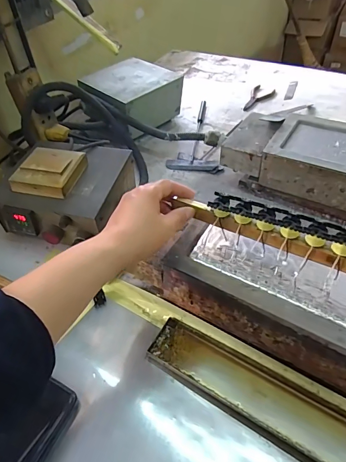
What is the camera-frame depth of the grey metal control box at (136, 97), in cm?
80.0
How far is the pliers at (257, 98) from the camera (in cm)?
85.2
